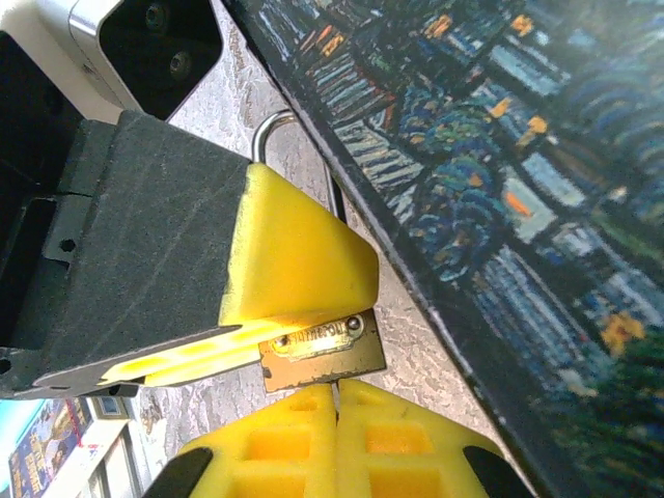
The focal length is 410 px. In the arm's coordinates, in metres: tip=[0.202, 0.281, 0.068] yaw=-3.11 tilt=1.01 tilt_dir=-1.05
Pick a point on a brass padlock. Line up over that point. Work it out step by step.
Brass padlock: at (322, 351)
Where the gripper would land: (432, 406)
Offset right in the picture ≈ -0.002 m
Offset up in the picture ≈ 0.012 m
Picture right, in the arm's axes = (cos(yaw), sin(yaw)) = (cos(-3.11), sin(-3.11)) = (-1.000, -0.032)
Picture up, in the arm's axes = (-sin(yaw), cos(yaw)) = (0.032, -1.000)
Move = offset right * picture right + offset up * picture up = -0.002 * (-1.000, -0.032) + 0.012 * (0.032, -1.000) = (0.002, -0.012) m
New position = tip + move = (0.202, 0.281) + (0.002, -0.012) = (0.204, 0.269) m
Distance to move = sqrt(0.002^2 + (-0.012)^2) = 0.012 m
Lined up before moving (within 0.02 m)? 0.012 < 0.02, so yes
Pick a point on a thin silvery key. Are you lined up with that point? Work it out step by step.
Thin silvery key: at (334, 390)
Where the gripper would land: (432, 406)
Offset right in the picture ≈ 0.004 m
Offset up in the picture ≈ 0.003 m
Picture right, in the arm's axes = (cos(yaw), sin(yaw)) = (cos(-3.11), sin(-3.11)) = (-1.000, -0.032)
Picture up, in the arm's axes = (-sin(yaw), cos(yaw)) = (0.032, -1.000)
Move = offset right * picture right + offset up * picture up = 0.004 * (-1.000, -0.032) + 0.003 * (0.032, -1.000) = (-0.004, -0.003) m
New position = tip + move = (0.202, 0.281) + (-0.004, -0.003) = (0.198, 0.278) m
Distance to move = sqrt((-0.004)^2 + (-0.003)^2) = 0.005 m
Lined up (within 0.02 m)? 0.005 < 0.02, so yes
